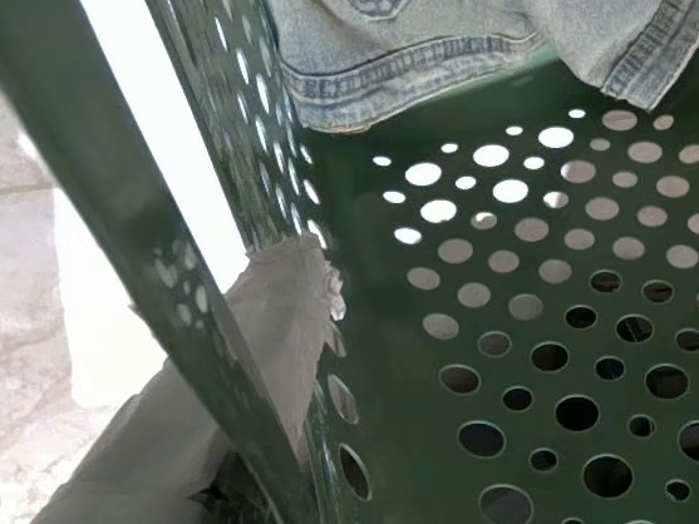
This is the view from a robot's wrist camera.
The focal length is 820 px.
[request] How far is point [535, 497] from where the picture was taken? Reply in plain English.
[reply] The depth is 25.5 cm.
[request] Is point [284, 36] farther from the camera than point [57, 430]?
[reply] No
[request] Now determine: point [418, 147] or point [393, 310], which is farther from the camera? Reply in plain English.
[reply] Point [418, 147] is more distant.
